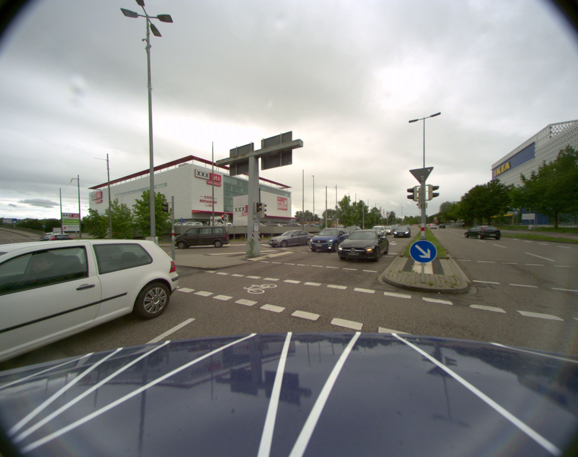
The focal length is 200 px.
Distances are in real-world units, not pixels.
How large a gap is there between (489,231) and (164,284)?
28.2m

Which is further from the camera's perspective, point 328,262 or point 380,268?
point 328,262

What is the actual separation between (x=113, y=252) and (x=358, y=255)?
860 centimetres

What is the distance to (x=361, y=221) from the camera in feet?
227

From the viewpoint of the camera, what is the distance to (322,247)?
13560mm

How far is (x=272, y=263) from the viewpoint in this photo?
10198 millimetres

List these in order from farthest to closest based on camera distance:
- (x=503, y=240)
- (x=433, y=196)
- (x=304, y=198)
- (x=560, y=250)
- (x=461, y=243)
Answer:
(x=304, y=198), (x=503, y=240), (x=461, y=243), (x=560, y=250), (x=433, y=196)

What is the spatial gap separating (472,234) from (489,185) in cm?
5821

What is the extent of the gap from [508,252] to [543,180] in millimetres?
41828

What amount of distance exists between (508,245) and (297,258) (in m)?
17.0

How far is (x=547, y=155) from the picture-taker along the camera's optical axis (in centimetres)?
6503

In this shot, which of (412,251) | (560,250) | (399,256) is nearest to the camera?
(412,251)

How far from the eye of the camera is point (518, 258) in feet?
32.2

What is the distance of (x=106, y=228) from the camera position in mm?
44722

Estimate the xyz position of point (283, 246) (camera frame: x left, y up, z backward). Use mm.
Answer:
(587, -1255, -16809)

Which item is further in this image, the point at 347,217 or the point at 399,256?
the point at 347,217

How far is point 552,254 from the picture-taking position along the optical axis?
11.1 meters

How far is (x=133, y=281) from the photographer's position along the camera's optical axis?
335 cm

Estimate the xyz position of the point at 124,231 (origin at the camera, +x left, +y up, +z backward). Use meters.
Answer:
(30.85, -0.08, -37.88)

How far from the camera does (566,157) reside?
35.0 meters

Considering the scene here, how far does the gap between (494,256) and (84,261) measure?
15.6 m

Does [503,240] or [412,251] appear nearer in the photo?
[412,251]

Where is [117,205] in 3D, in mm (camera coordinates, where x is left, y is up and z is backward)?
(32496, 4687, -38299)
